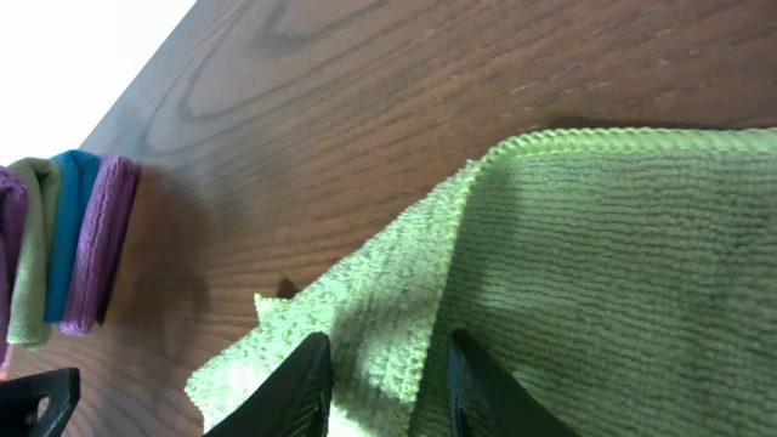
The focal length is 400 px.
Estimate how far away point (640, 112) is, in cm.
8.3
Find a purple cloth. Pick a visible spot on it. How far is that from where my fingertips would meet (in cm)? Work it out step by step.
Where the fingertips would meet: at (384, 361), depth ≈ 9.5 cm
Purple cloth: at (98, 250), depth ≈ 30.8 cm
Ahead = object depth - fingertip depth = 30.8 - 9.5 = 21.3 cm
Right of the fingertips ≈ -22.5 cm
Down from the fingertips ≈ -0.8 cm
Total distance = √(ahead² + right² + down²) = √(21.3² + (-22.5)² + (-0.8)²) = 31.0 cm
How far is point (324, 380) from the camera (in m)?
0.09
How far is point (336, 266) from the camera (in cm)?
11.1
